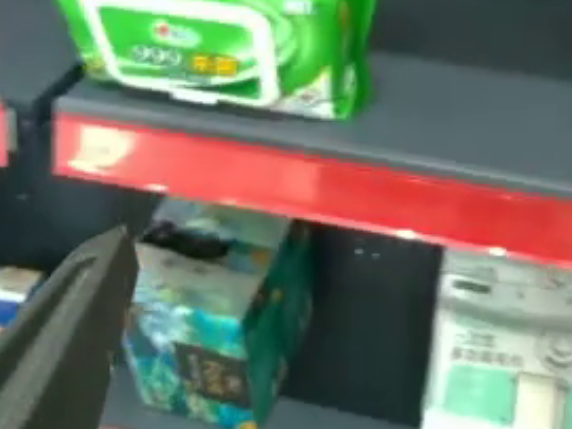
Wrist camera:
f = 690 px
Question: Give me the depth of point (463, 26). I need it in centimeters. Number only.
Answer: 57.0

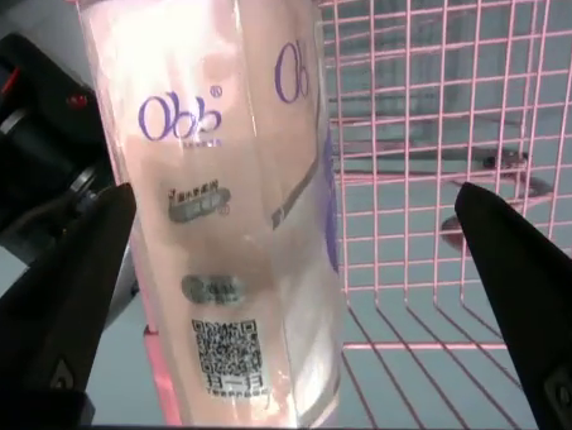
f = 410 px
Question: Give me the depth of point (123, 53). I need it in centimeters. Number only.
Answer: 13.6

